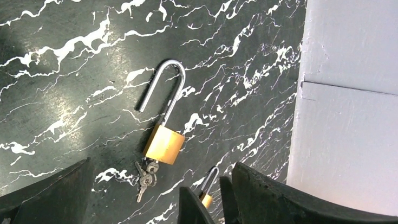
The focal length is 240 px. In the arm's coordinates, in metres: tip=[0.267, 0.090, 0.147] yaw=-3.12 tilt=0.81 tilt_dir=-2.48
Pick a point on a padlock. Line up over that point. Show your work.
Padlock: pixel (164, 143)
Where the gripper would land: (79, 108)
Error right in the image ≈ 0.098 m
Error up in the image ≈ -0.066 m
Image right, in the arm's axes = (cos(yaw), sin(yaw)) = (cos(-3.12), sin(-3.12)) = (-1.000, -0.022)
Image up, in the arm's axes = (-sin(yaw), cos(yaw)) = (0.022, -1.000)
Move = error right · image right + error up · image up = 0.098 · (-1.000, -0.022) + (-0.066) · (0.022, -1.000) = (-0.099, 0.064) m
New position = tip + move = (0.267, 0.090) + (-0.099, 0.064) = (0.168, 0.154) m
Distance to move = √((-0.099)² + 0.064²) = 0.118 m
Lined up before moving (within 0.02 m)? 0.118 ≥ 0.02, so no
